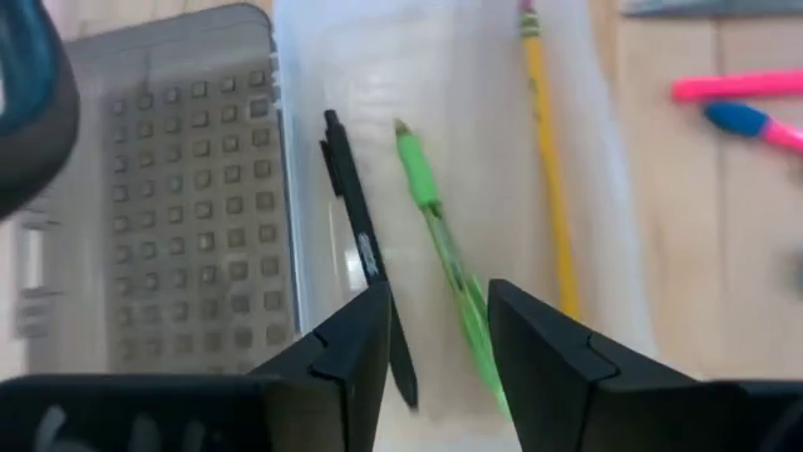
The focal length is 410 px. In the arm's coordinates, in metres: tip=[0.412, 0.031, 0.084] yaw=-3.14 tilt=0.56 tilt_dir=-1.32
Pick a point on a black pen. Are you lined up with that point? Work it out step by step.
Black pen: pixel (364, 245)
Spot straight below the gripper: (454, 304)
Gap right in the picture ~ -0.040 m
Gap up in the picture ~ 0.026 m
Picture right, in the arm's axes = (cos(yaw), sin(yaw)) = (cos(-3.14), sin(-3.14)) = (-1.000, -0.002)
Picture up, in the arm's axes = (-sin(yaw), cos(yaw)) = (0.002, -1.000)
Move = gap right * picture right + gap up * picture up = -0.040 * (-1.000, -0.002) + 0.026 * (0.002, -1.000) = (0.040, -0.026) m
Target = tip + move = (0.412, 0.031) + (0.040, -0.026) = (0.452, 0.005) m
Length of the move = sqrt(0.040**2 + (-0.026)**2) = 0.048 m
Lined up (within 0.02 m)? 0.048 >= 0.02, so no
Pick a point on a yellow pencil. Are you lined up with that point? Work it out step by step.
Yellow pencil: pixel (545, 150)
Spot straight below the gripper: (454, 304)
Gap right in the picture ~ 0.043 m
Gap up in the picture ~ 0.069 m
Picture right, in the arm's axes = (cos(yaw), sin(yaw)) = (cos(-3.14), sin(-3.14)) = (-1.000, -0.002)
Picture up, in the arm's axes = (-sin(yaw), cos(yaw)) = (0.002, -1.000)
Move = gap right * picture right + gap up * picture up = 0.043 * (-1.000, -0.002) + 0.069 * (0.002, -1.000) = (-0.043, -0.069) m
Target = tip + move = (0.412, 0.031) + (-0.043, -0.069) = (0.369, -0.038) m
Length of the move = sqrt((-0.043)**2 + (-0.069)**2) = 0.081 m
Lined up (within 0.02 m)? 0.081 >= 0.02, so no
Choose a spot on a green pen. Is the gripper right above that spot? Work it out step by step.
Green pen: pixel (438, 245)
Spot straight below the gripper: (454, 304)
Gap right in the picture ~ -0.007 m
Gap up in the picture ~ 0.026 m
Picture right, in the arm's axes = (cos(yaw), sin(yaw)) = (cos(-3.14), sin(-3.14)) = (-1.000, -0.002)
Picture up, in the arm's axes = (-sin(yaw), cos(yaw)) = (0.002, -1.000)
Move = gap right * picture right + gap up * picture up = -0.007 * (-1.000, -0.002) + 0.026 * (0.002, -1.000) = (0.007, -0.026) m
Target = tip + move = (0.412, 0.031) + (0.007, -0.026) = (0.419, 0.005) m
Length of the move = sqrt(0.007**2 + (-0.026)**2) = 0.027 m
Lined up (within 0.02 m)? 0.027 >= 0.02, so no
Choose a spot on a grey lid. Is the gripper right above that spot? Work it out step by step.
Grey lid: pixel (176, 176)
Spot straight below the gripper: (454, 304)
Gap right in the picture ~ -0.147 m
Gap up in the picture ~ 0.067 m
Picture right, in the arm's axes = (cos(yaw), sin(yaw)) = (cos(-3.14), sin(-3.14)) = (-1.000, -0.002)
Picture up, in the arm's axes = (-sin(yaw), cos(yaw)) = (0.002, -1.000)
Move = gap right * picture right + gap up * picture up = -0.147 * (-1.000, -0.002) + 0.067 * (0.002, -1.000) = (0.147, -0.067) m
Target = tip + move = (0.412, 0.031) + (0.147, -0.067) = (0.559, -0.036) m
Length of the move = sqrt(0.147**2 + (-0.067)**2) = 0.162 m
Lined up (within 0.02 m)? 0.162 >= 0.02, so no
